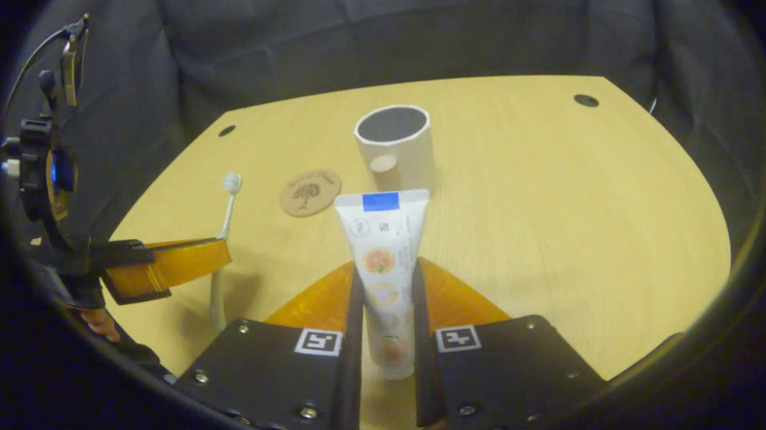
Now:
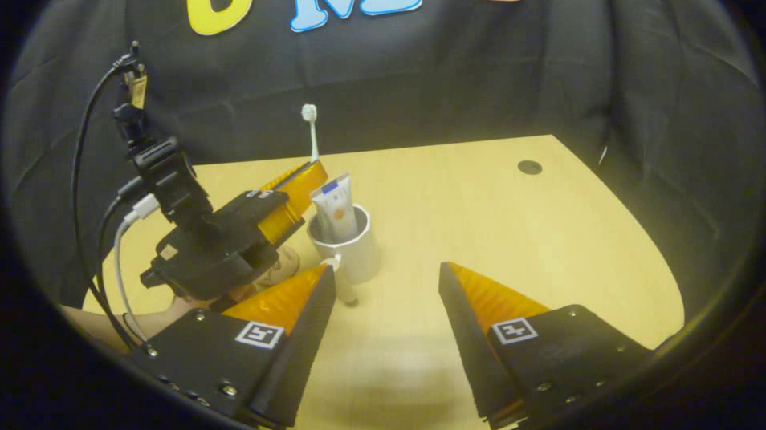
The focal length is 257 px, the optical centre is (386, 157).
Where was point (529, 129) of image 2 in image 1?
[581, 69]
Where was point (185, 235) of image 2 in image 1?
moved
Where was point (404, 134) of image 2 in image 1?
[452, 70]
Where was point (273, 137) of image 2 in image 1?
[315, 74]
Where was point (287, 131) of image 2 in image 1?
[329, 66]
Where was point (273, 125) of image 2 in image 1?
[314, 62]
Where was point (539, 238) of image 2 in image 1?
[604, 165]
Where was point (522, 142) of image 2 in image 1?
[575, 79]
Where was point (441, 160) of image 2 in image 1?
[493, 90]
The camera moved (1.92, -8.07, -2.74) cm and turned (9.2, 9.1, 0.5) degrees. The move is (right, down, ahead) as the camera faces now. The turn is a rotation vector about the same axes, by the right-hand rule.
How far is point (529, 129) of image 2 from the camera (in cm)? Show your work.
Match in image 1: (581, 69)
Lens distortion: too large to triangulate
Depth by eye ≈ 65.3 cm
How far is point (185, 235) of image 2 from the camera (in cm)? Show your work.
Match in image 1: it moved, so can't triangulate
Depth by eye ≈ 15.7 cm
